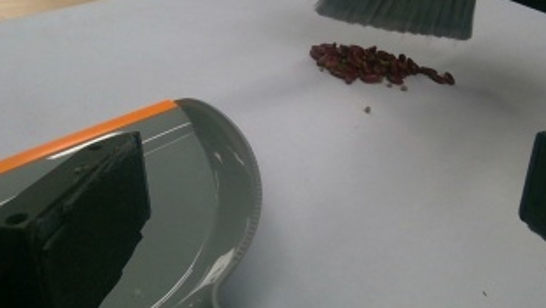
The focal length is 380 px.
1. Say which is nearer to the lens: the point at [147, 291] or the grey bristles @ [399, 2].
the point at [147, 291]
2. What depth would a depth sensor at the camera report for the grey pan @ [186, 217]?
around 206 millimetres
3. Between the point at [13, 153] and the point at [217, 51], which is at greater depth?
the point at [217, 51]
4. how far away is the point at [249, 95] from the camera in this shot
around 294 millimetres
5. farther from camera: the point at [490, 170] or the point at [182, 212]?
the point at [490, 170]
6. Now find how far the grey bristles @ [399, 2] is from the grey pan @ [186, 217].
around 235 millimetres
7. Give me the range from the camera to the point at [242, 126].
around 266 millimetres
